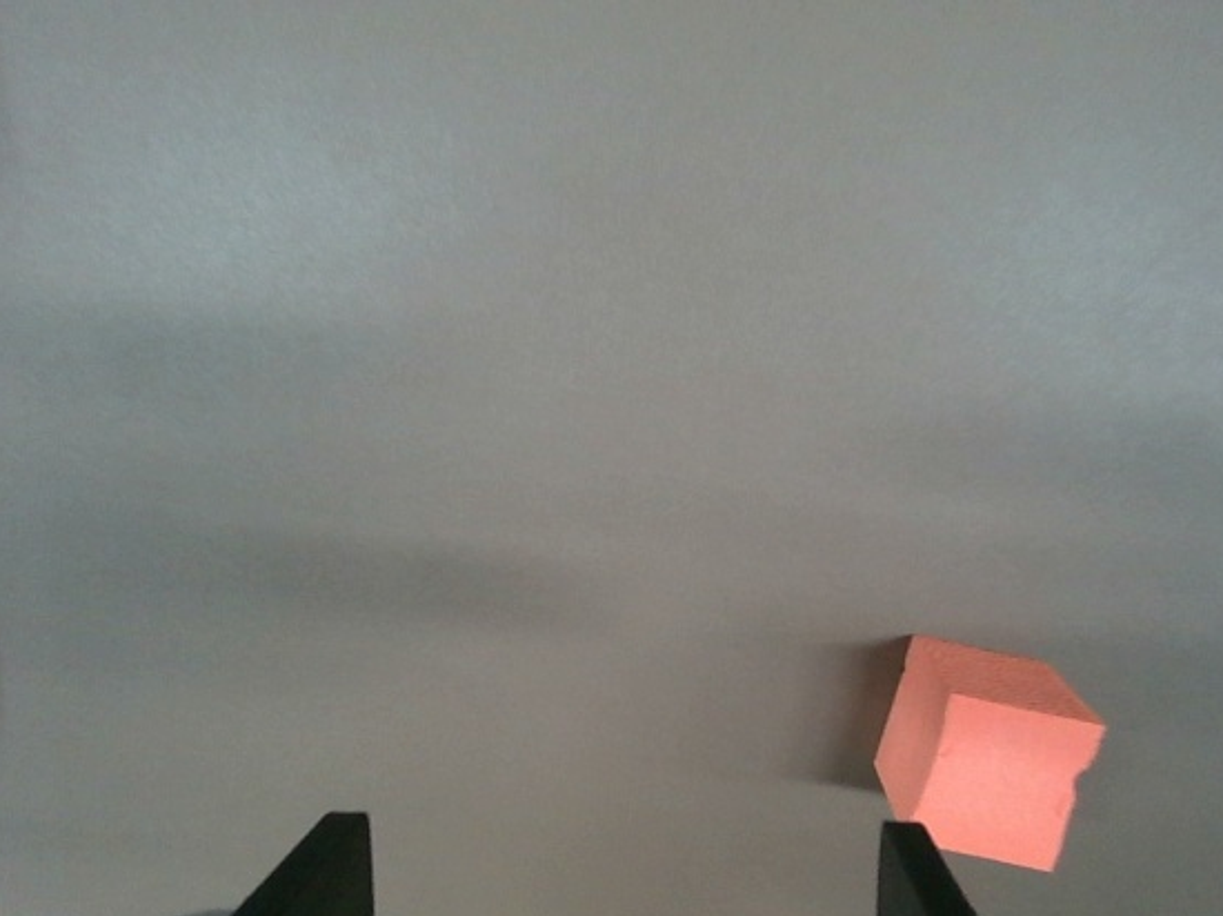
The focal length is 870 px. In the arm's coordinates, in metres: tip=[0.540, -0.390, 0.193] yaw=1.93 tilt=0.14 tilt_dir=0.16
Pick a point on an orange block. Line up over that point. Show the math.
Orange block: at (988, 743)
Going straight down, the gripper lands at: (668, 587)
Gap right in the image: about 0.116 m
Gap up in the image: about -0.045 m
Image right, in the arm's axes = (cos(yaw), sin(yaw)) = (cos(1.93), sin(1.93)) = (-0.352, 0.936)
Image up, in the arm's axes = (-sin(yaw), cos(yaw)) = (-0.936, -0.352)
Move = gap right * image right + gap up * image up = 0.116 * (-0.352, 0.936) + (-0.045) * (-0.936, -0.352) = (0.001, 0.124) m
Target = tip + move = (0.540, -0.390) + (0.001, 0.124) = (0.541, -0.266) m
Length of the move = sqrt(0.001^2 + 0.124^2) = 0.124 m
Lined up before moving (within 0.02 m)? 0.124 >= 0.02, so no
